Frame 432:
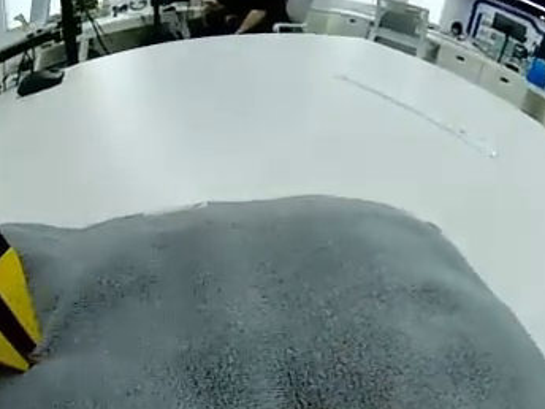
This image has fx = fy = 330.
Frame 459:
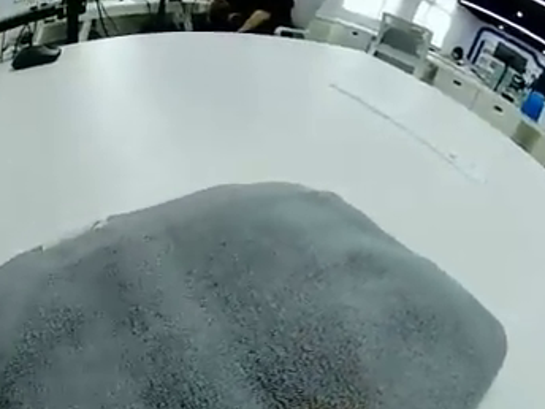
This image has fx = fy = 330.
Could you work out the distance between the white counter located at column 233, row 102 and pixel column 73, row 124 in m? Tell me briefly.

Approximately 0.177 m.

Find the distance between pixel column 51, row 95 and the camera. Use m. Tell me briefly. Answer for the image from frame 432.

About 0.450 m from the camera.

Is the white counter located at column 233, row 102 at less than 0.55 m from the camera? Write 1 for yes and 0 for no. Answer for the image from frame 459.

1

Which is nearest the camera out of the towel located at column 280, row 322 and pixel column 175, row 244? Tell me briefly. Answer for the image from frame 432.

The towel located at column 280, row 322.

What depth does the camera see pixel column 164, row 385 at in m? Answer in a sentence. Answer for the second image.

It's roughly 0.103 m from the lens.

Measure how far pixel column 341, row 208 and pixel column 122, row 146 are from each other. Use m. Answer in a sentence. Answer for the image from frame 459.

The distance is about 0.180 m.

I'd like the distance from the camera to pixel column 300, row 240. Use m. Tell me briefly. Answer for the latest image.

Roughly 0.174 m from the viewpoint.

